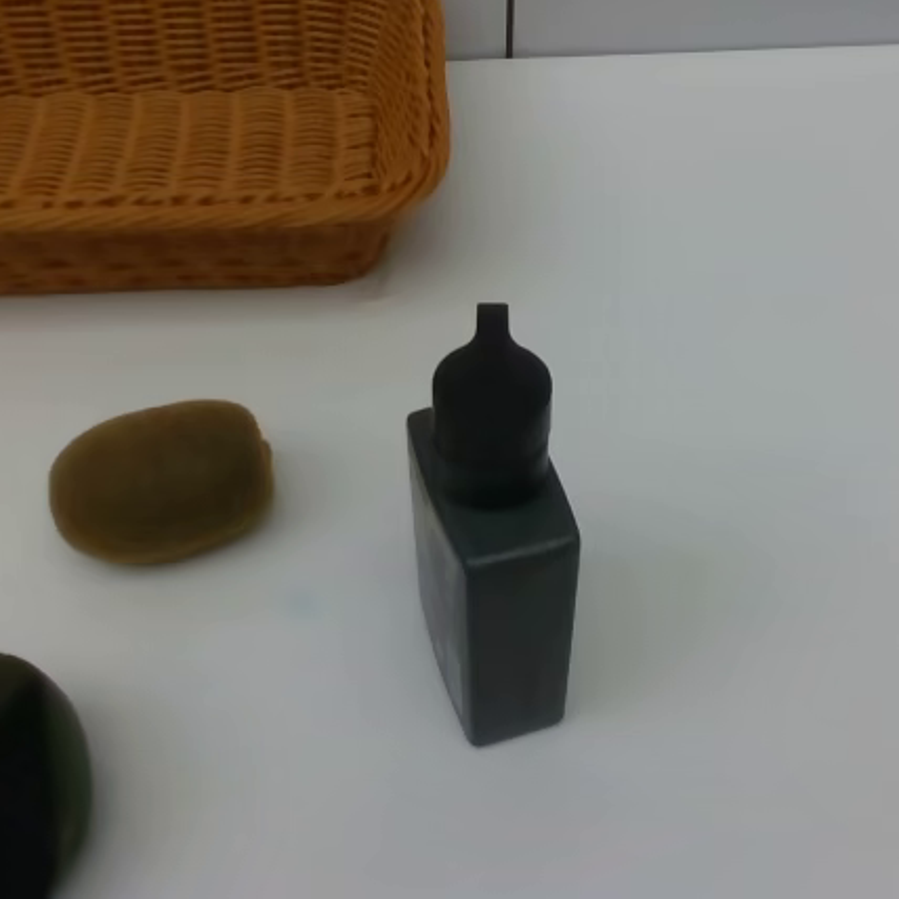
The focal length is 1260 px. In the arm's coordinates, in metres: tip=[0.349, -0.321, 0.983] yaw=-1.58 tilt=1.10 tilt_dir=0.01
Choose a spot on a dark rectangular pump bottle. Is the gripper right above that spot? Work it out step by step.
Dark rectangular pump bottle: pixel (492, 563)
Where the gripper would land: below the picture
Offset right in the picture ~ 0.002 m
Offset up in the picture ~ 0.129 m
Picture right, in the arm's axes = (cos(yaw), sin(yaw)) = (cos(-1.58), sin(-1.58)) = (-0.009, -1.000)
Picture up, in the arm's axes = (-sin(yaw), cos(yaw)) = (1.000, -0.009)
Move = offset right * picture right + offset up * picture up = 0.002 * (-0.009, -1.000) + 0.129 * (1.000, -0.009) = (0.129, -0.003) m
New position = tip + move = (0.349, -0.321) + (0.129, -0.003) = (0.478, -0.324) m
Distance to move = sqrt(0.129**2 + (-0.003)**2) = 0.129 m
Lined up (within 0.02 m)? 0.129 >= 0.02, so no
